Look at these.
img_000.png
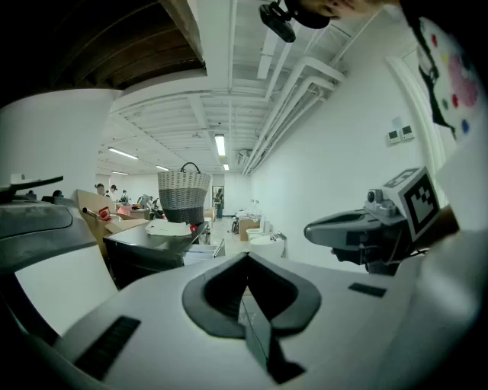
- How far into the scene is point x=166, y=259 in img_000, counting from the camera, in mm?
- 394 mm
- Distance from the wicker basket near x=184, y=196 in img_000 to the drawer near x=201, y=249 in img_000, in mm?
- 400 mm
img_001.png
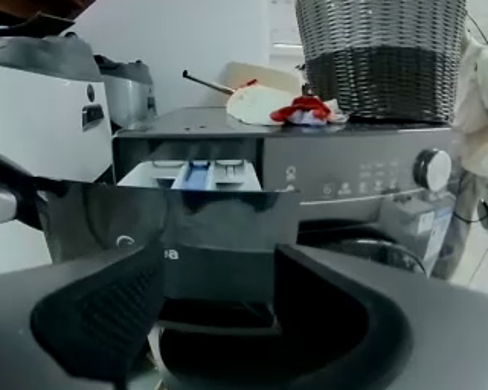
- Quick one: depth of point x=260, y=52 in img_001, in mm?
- 1515 mm
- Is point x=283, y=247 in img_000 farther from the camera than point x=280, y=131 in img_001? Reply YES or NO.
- YES
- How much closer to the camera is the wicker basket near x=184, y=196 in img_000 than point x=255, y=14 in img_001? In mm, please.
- 597 mm
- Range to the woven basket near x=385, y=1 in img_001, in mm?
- 276 mm
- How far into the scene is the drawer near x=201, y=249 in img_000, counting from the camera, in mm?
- 559 mm
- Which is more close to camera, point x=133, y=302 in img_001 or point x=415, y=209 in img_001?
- point x=133, y=302 in img_001
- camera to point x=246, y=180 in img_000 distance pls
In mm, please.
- 4867 mm
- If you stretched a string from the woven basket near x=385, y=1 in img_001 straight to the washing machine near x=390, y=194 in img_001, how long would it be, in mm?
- 323 mm
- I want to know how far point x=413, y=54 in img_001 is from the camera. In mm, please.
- 309 mm
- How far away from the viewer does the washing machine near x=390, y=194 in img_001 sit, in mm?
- 325 mm
